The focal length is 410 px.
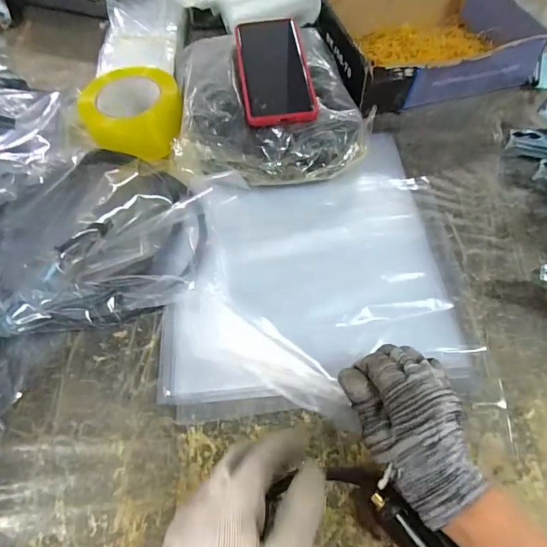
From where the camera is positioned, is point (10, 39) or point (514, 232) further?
point (10, 39)

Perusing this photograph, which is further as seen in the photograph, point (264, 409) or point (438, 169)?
point (438, 169)

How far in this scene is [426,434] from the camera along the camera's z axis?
0.277m

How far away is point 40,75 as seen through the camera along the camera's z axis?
562 mm

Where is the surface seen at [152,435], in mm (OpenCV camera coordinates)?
(-101, 136, 341)

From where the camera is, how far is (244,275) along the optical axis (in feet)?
1.360

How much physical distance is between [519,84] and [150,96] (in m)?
0.485

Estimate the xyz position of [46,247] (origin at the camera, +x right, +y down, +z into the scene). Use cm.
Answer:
(-22.5, -2.5, 40.3)

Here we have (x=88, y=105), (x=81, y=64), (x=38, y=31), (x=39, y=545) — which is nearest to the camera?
(x=39, y=545)

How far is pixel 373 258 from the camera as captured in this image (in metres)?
0.432

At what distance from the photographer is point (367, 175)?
0.483 metres

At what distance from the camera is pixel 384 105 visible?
1.766 feet

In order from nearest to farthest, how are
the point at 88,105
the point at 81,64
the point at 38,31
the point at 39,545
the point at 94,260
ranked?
the point at 39,545 < the point at 94,260 < the point at 88,105 < the point at 81,64 < the point at 38,31

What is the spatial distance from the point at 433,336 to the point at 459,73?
34.3 cm

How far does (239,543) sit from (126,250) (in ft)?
0.954

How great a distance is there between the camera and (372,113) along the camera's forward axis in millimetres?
476

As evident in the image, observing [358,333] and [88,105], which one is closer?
[358,333]

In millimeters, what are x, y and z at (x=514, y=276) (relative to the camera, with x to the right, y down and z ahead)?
(241, 3, 407)

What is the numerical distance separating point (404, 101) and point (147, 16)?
40.2cm

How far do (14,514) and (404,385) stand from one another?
0.311 metres

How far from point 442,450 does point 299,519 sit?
0.354 ft

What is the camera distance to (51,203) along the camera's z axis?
1.391ft

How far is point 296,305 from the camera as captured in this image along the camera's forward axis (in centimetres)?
40.4
